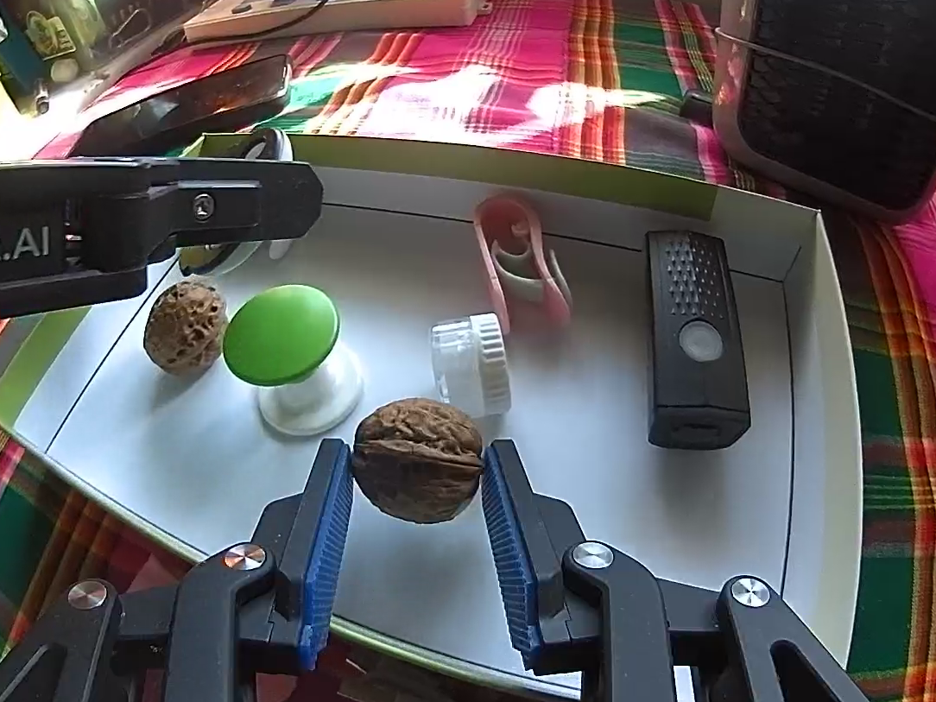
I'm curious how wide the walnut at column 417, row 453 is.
about 0.03 metres
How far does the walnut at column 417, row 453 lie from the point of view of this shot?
about 0.11 metres
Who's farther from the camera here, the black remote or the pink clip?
the pink clip
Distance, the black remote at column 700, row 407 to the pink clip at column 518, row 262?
about 0.07 metres
